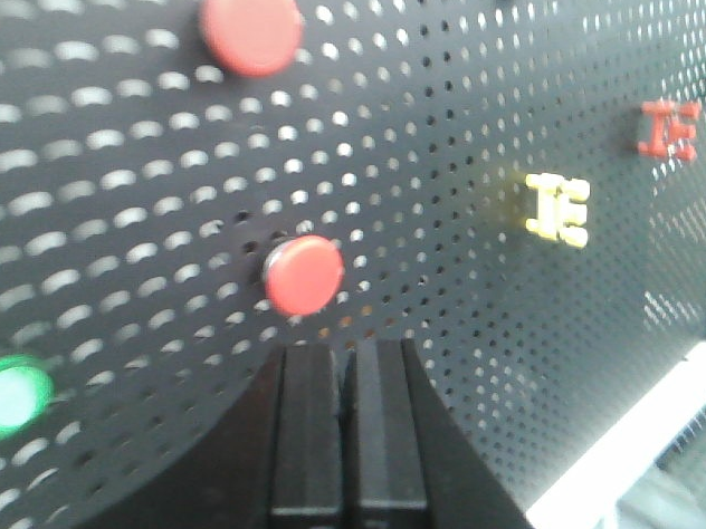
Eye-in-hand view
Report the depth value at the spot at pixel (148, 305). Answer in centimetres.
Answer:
24.1
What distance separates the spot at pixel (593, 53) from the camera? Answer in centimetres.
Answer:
40.8
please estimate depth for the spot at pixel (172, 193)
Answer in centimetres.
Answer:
23.5
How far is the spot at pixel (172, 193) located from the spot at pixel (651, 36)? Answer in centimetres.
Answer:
42.3
